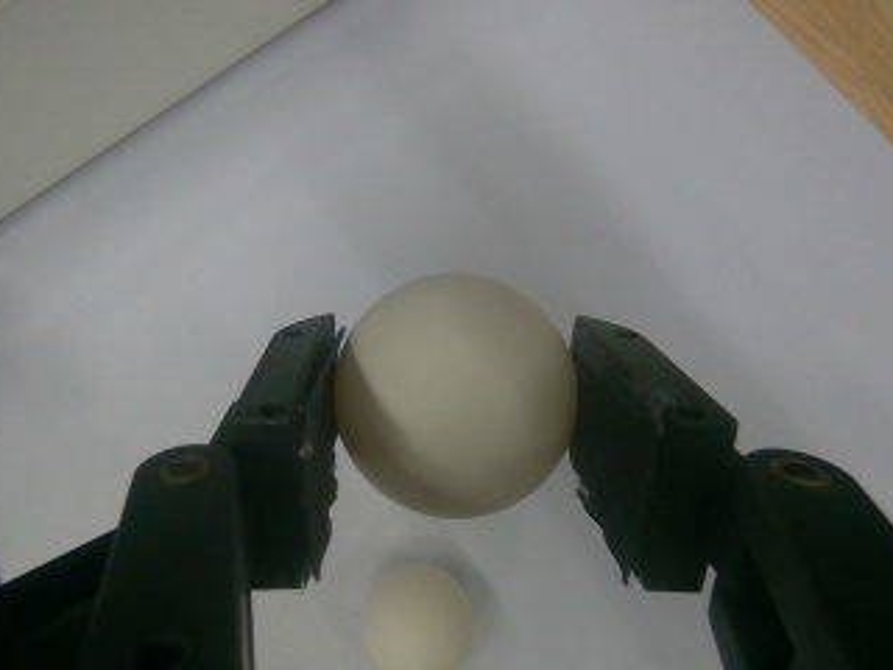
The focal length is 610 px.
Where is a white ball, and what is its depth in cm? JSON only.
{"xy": [419, 618], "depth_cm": 20.0}
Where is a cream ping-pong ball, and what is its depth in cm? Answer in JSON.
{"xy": [456, 386], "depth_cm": 7.5}
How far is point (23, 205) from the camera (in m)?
0.264
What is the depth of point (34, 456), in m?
0.247
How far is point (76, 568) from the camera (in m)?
0.062
